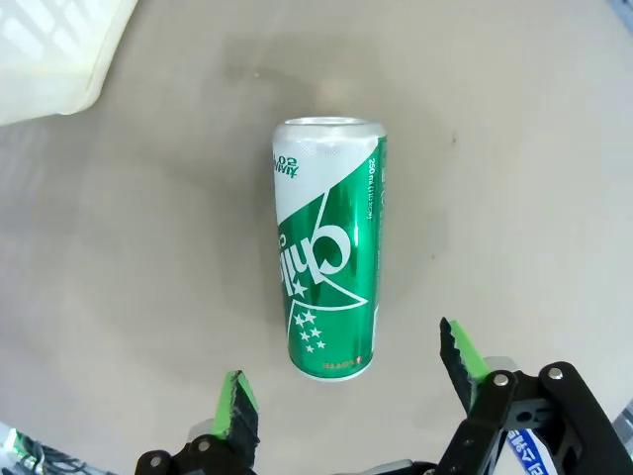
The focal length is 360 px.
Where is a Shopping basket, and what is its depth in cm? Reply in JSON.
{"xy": [49, 49], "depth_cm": 9.6}
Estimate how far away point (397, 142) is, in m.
0.187
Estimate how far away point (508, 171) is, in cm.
20.1
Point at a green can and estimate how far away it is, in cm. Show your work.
Location: (329, 248)
Edge pixels: (280, 248), (380, 248)
Apparent size = 380 - 280 = 100 px
Real size ≈ 4.6 cm
Depth = focal length * real size / apparent size = 360 * 4.6 / 100 = 16.6 cm
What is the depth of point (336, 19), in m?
0.155
